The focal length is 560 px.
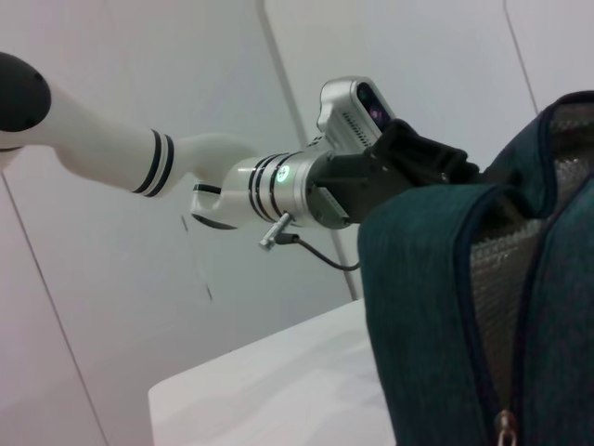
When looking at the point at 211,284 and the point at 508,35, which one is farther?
the point at 211,284

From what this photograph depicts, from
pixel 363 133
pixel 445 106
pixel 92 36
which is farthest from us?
pixel 92 36

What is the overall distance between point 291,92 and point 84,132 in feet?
3.50

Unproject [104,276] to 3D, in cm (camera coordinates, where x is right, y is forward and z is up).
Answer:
(-50.7, 144.2, -13.2)

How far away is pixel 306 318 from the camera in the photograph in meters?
1.55

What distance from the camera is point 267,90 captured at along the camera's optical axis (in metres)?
1.46

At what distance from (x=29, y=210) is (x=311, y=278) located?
2.414 feet

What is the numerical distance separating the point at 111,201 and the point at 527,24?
1.07 meters

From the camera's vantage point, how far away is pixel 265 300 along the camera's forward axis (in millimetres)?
1529

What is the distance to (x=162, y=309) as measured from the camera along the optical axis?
1.48 metres

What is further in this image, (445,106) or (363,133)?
(445,106)

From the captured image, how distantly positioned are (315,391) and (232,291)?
3.286ft

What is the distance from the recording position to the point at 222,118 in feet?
4.75

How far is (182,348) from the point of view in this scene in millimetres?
1494

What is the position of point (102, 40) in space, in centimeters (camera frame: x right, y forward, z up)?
(-49.2, 139.0, 45.2)

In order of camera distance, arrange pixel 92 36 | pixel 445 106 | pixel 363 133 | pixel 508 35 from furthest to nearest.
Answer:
pixel 92 36
pixel 445 106
pixel 508 35
pixel 363 133

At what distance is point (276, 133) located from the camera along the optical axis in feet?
4.83

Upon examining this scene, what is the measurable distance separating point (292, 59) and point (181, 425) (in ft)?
3.31

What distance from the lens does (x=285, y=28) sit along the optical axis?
1341 millimetres

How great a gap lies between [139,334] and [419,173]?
1.26 m

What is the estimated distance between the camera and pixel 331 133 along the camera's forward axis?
42.7cm

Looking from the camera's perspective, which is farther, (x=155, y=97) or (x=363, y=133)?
(x=155, y=97)

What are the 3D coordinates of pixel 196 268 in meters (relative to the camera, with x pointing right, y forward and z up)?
(-0.282, 1.482, -0.117)
